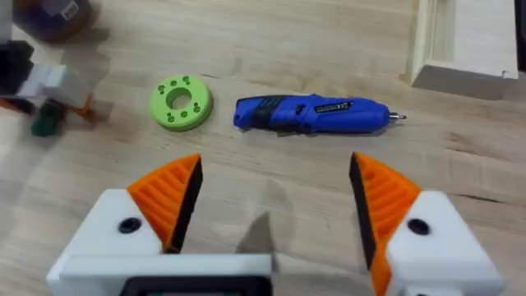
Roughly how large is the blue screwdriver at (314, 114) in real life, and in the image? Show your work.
True size ≈ 22.7 cm
Endpoints: (233, 114), (400, 114)
Apparent size = 400 − 233 = 167 px
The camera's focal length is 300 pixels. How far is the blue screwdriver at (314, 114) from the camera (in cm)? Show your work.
Depth = focal length × true size ÷ apparent size = 300 × 22.7 ÷ 167 = 40.8 cm
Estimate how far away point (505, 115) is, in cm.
41.0
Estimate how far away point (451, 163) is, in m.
0.390
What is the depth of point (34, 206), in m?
0.411
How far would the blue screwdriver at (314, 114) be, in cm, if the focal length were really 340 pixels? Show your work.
Depth = focal length × true size ÷ apparent size = 340 × 22.7 ÷ 167 = 46.2 cm
